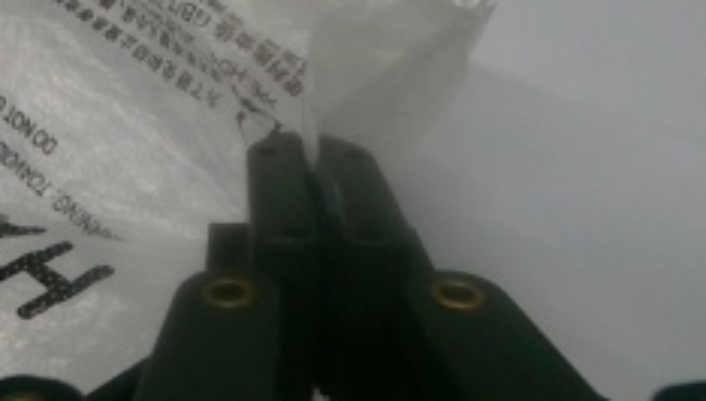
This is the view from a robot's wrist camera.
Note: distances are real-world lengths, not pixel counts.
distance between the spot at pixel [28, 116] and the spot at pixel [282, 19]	0.049 metres
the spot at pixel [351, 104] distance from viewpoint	0.110 metres
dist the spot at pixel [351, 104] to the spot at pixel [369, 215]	0.032 metres
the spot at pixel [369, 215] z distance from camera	0.083 metres
